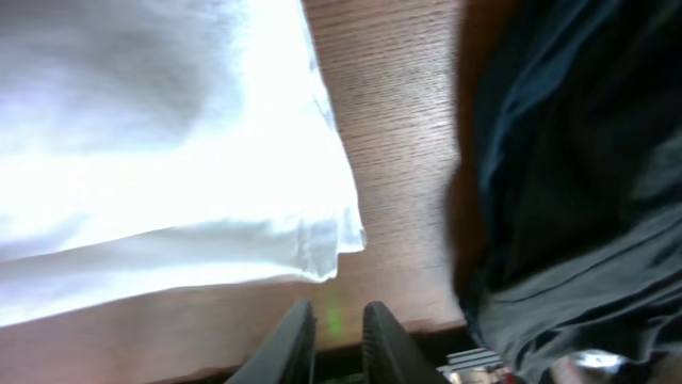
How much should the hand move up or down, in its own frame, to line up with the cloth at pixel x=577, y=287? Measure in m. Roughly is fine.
The up/down move of the end effector in its own frame that lines it up with the cloth at pixel x=577, y=287 is 0.05 m down.
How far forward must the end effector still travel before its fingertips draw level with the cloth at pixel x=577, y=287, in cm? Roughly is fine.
Depth-wise, along the approach, the cloth at pixel x=577, y=287 lies in front of the fingers by 7 cm.
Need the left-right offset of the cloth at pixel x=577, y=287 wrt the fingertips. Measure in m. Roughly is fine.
The side offset from the fingertips to the cloth at pixel x=577, y=287 works out to 0.12 m to the right.
